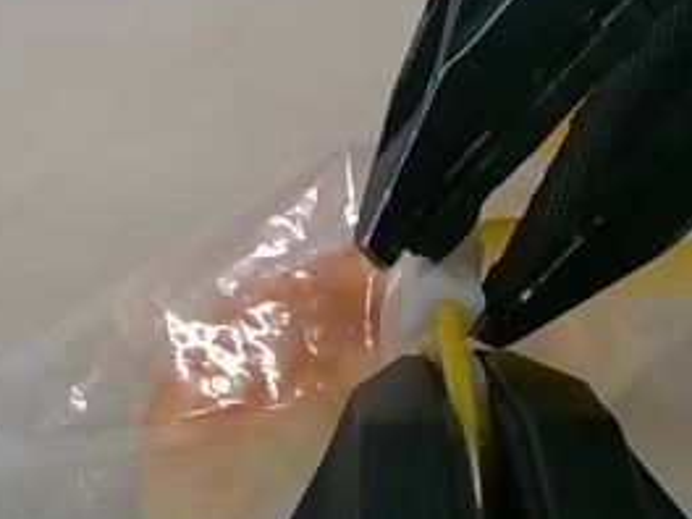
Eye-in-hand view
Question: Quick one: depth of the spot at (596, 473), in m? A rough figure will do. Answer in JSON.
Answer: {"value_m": 0.07}

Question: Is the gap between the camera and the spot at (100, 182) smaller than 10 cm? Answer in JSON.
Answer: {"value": false}

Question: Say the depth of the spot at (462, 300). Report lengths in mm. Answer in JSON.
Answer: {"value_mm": 94}

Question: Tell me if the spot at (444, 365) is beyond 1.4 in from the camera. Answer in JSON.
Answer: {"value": true}

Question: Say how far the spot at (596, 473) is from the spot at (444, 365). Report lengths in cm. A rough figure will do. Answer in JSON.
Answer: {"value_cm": 2}

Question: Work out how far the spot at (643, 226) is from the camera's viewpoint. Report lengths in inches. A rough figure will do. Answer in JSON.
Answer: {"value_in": 4}

